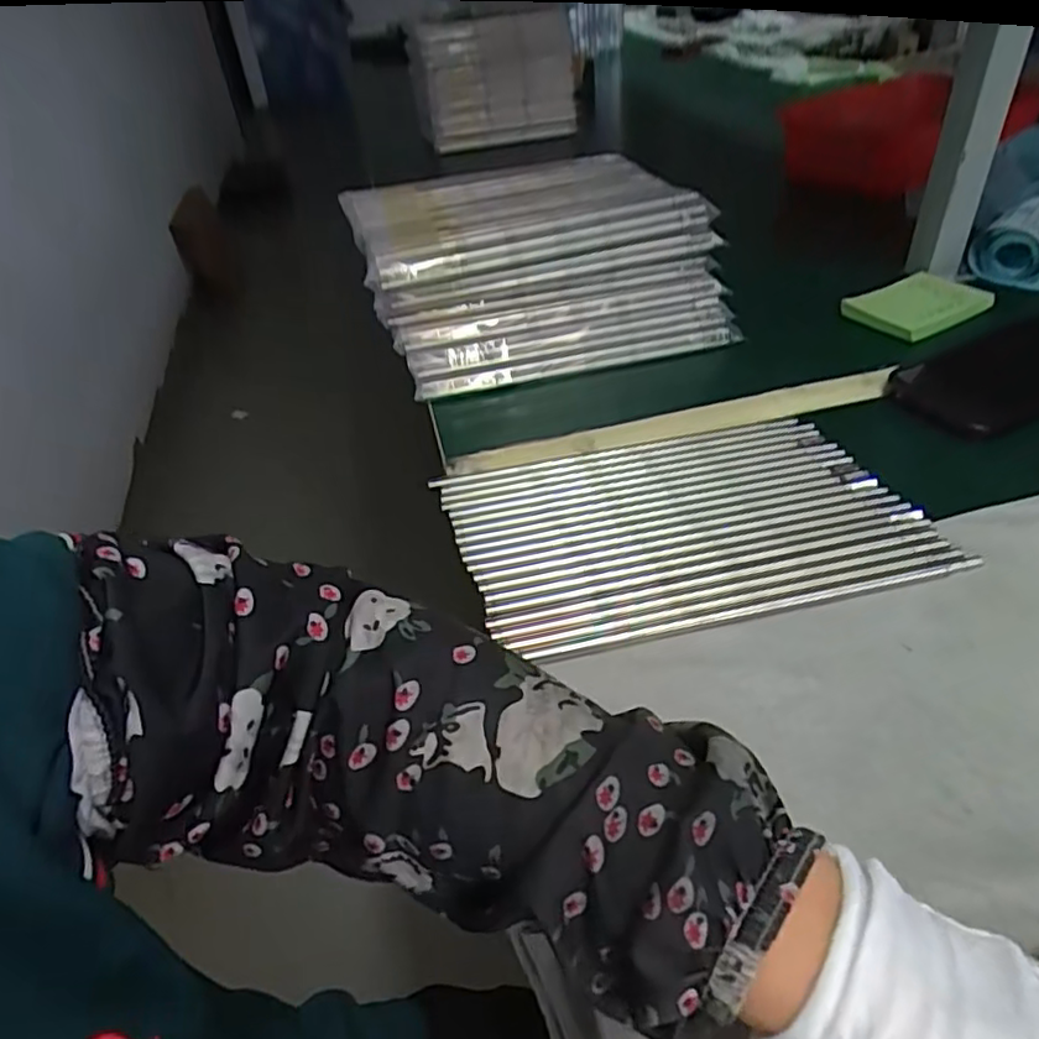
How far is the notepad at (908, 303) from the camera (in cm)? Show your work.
Edge pixels: (839, 306), (994, 296)
Physical size ≈ 12.5 cm
Size in the image = √((994 − 839)² + (306 − 296)²) = 155 px
Focal length ≈ 730 px
Distance from the camera = focal length × physical size ÷ size in the image = 730 × 12.5 ÷ 155 = 58.9 cm
